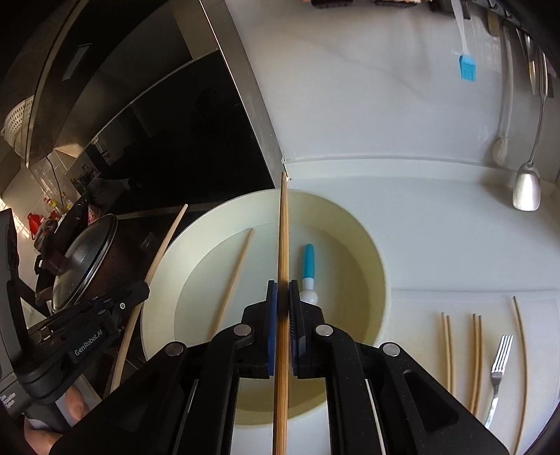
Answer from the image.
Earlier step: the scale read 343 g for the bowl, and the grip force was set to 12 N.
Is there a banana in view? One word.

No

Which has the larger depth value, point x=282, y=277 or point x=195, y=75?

point x=195, y=75

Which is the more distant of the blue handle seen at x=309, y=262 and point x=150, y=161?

point x=150, y=161

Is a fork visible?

Yes, a metal fork.

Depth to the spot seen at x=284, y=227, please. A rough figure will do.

around 160 mm

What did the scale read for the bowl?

The scale read 343 g for the bowl.

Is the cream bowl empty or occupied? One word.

Occupied

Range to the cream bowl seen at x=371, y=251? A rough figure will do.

around 206 mm

